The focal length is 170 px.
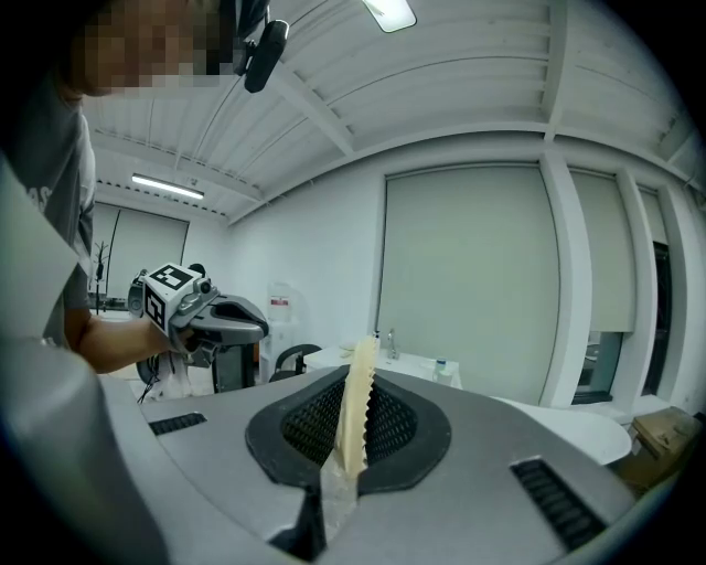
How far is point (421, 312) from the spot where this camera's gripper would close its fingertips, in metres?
1.40

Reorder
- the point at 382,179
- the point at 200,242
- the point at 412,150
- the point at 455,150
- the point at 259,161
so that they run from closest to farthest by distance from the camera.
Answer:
the point at 455,150
the point at 412,150
the point at 382,179
the point at 259,161
the point at 200,242

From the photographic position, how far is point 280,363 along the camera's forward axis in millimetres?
1545

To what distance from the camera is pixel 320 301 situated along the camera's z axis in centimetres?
173.4

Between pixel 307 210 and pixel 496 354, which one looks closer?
pixel 496 354

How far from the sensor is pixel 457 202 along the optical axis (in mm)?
1264

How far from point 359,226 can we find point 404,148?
3.106ft

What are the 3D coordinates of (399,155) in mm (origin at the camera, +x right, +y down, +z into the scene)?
(463, -1270, 1397)

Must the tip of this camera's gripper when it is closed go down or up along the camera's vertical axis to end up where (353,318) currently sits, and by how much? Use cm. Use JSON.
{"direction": "down", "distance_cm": 27.9}

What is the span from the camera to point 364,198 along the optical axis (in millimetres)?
1569

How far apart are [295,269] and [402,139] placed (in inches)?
71.85

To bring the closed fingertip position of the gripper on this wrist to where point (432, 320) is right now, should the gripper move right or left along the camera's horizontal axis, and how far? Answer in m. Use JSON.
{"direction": "right", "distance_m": 0.671}

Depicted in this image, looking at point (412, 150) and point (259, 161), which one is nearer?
point (412, 150)

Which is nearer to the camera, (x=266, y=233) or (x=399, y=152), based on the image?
(x=399, y=152)

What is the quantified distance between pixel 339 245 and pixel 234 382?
1.65 metres

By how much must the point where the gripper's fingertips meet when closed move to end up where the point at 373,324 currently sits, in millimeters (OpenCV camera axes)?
(190, 342, 1393)

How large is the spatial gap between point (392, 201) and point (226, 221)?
4092 millimetres

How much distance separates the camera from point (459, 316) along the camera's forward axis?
119.3 centimetres

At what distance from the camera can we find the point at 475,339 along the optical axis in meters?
1.10

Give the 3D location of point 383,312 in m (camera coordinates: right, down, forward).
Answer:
(0.279, 0.288, 1.532)

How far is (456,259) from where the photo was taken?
4.098 feet

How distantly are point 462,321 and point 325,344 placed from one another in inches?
50.76

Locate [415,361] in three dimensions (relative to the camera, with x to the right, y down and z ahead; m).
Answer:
(0.483, 0.620, 1.189)

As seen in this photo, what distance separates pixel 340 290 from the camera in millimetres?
1610

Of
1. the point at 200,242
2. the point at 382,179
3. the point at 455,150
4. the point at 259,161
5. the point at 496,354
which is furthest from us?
the point at 200,242

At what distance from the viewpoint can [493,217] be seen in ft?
3.60

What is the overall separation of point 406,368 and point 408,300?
1.889 feet
